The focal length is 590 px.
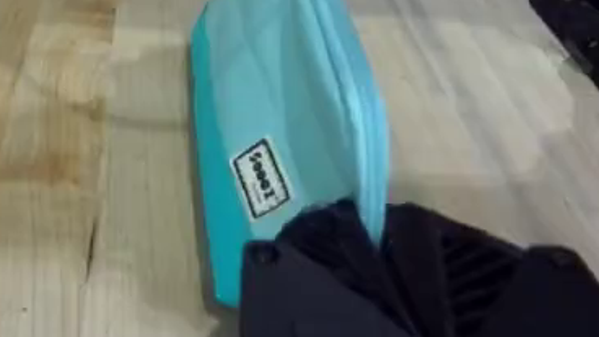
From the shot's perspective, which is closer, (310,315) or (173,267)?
(310,315)

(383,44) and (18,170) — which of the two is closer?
(18,170)

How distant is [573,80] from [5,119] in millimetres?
428

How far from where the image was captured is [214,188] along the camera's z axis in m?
0.256

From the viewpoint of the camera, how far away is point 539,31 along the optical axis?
0.554 meters

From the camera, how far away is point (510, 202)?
1.170ft

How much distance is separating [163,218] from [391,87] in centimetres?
20.4

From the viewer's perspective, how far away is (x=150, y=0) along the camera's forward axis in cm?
38.8

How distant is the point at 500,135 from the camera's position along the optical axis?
1.331 ft

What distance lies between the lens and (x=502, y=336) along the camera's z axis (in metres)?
0.116

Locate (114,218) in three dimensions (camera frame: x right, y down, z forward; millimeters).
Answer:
(-81, 22, 253)

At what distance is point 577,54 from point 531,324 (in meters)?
0.470

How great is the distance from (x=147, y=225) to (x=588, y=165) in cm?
30.2

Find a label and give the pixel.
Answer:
(261, 179)

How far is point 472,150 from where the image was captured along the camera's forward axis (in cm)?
38.4

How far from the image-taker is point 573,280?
0.425 feet

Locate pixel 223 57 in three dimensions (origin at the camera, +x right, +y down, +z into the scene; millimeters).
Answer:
(-38, -55, 291)

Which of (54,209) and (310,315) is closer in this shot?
(310,315)
